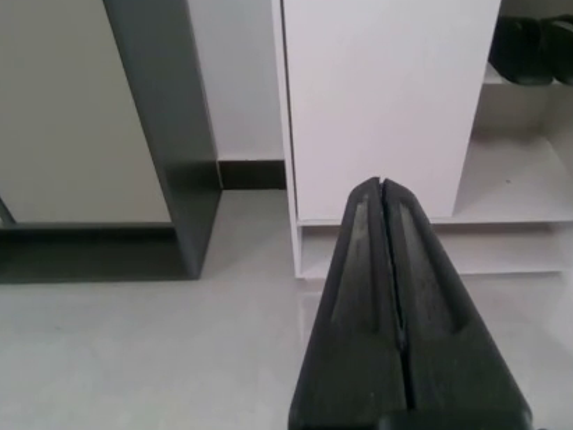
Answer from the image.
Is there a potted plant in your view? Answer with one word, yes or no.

No

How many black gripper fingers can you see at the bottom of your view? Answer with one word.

Two

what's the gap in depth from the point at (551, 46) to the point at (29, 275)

The point at (29, 275) sits 9.0 inches further back.

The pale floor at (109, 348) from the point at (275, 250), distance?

About 13.9 inches, straight-line.

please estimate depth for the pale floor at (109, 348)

The depth is 33.2 inches.

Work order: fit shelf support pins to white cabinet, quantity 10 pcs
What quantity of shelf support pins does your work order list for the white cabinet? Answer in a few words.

10 pcs

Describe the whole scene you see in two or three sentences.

My closed black gripper points toward a white cabinet standing on a pale, slightly shiny floor. The cabinet has a plain white panel, with open shelves to its right and something black on an upper shelf. On the left is another piece of furniture with a dark grey frame and a light grey panel, and a white wall with a dark baseboard shows in the gap between them.

